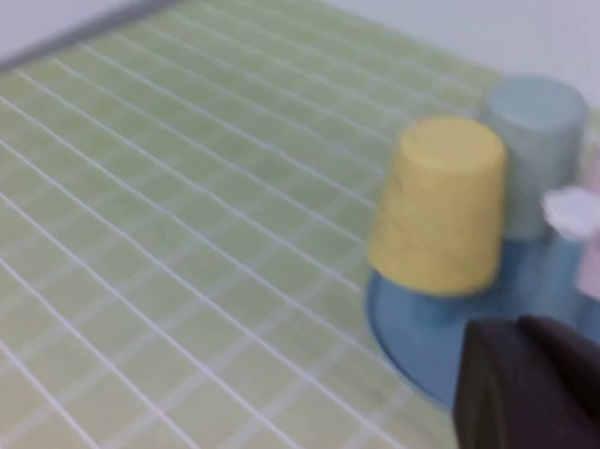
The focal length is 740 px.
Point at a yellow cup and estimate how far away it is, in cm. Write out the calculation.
Pixel: (438, 223)
Edges: (426, 294), (461, 118)
Span in pixels = √((461 - 426)² + (294 - 118)²) = 179 px
Real span ≈ 10.4 cm
Distance from the camera = focal length × real span / span in pixels = 740 × 10.4 / 179 = 43.0 cm
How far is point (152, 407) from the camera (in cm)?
45.2
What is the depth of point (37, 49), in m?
0.860
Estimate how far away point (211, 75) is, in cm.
78.6
